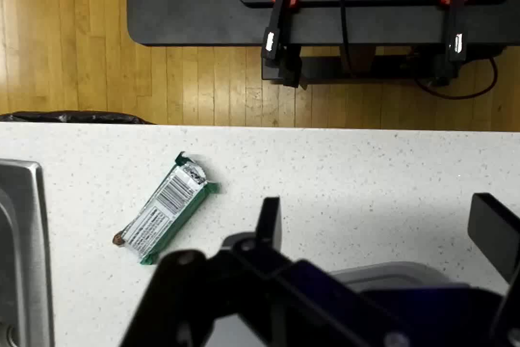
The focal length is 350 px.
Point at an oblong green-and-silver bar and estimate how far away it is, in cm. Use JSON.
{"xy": [166, 212], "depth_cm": 34.5}
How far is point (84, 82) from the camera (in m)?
1.30
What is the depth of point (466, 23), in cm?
38.3
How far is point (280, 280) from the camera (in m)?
0.09
